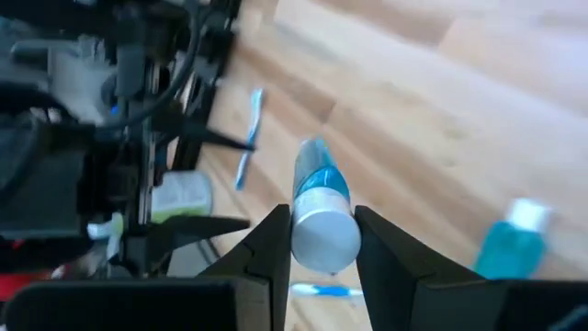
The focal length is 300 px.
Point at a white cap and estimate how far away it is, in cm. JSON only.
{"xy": [325, 229], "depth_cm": 9.2}
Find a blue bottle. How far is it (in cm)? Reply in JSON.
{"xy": [513, 247], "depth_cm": 23.7}
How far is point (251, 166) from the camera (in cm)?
52.9
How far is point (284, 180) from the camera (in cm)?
46.5
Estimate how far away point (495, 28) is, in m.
0.254
